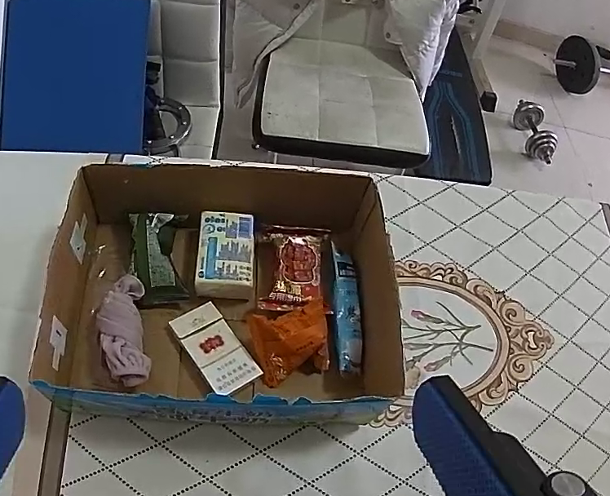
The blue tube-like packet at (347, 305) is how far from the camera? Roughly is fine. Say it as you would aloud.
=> five hundred forty-six millimetres
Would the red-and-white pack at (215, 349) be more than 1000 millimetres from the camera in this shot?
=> no
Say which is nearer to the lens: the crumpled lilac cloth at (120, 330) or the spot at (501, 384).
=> the crumpled lilac cloth at (120, 330)
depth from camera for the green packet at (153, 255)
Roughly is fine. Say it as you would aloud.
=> five hundred sixteen millimetres
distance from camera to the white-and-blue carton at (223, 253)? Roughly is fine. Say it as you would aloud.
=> five hundred thirty-eight millimetres
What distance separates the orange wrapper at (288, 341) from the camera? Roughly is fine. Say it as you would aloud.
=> four hundred eighty-nine millimetres
